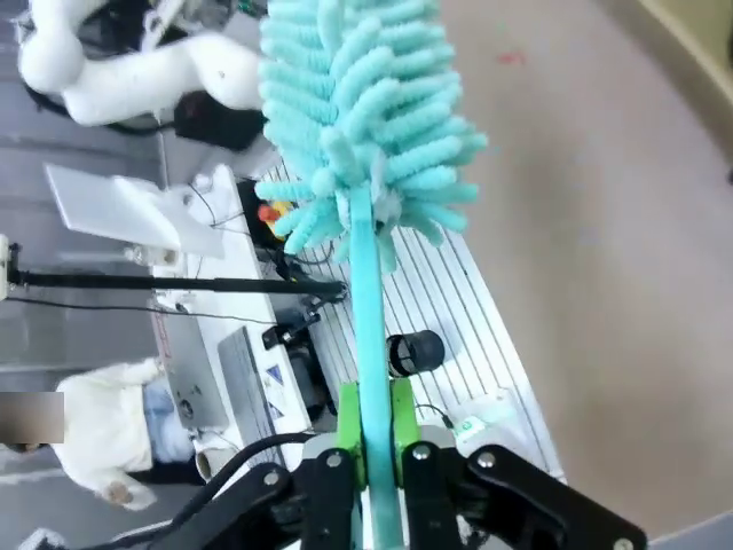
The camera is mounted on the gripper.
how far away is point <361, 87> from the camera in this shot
140 millimetres
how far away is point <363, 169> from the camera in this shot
140 millimetres
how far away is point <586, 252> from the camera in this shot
492 millimetres
